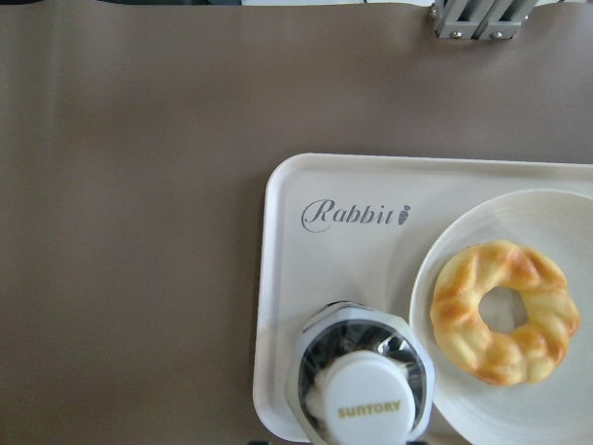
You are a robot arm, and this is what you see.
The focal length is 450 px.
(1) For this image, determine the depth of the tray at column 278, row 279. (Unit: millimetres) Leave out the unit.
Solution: 361
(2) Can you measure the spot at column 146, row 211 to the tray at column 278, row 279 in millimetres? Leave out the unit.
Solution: 124
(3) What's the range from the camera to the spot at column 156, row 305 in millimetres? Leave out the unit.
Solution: 365
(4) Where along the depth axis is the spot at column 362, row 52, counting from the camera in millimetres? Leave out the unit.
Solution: 379
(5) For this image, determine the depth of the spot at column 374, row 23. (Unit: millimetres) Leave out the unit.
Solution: 381
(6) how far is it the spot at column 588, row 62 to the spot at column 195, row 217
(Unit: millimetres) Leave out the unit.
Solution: 349
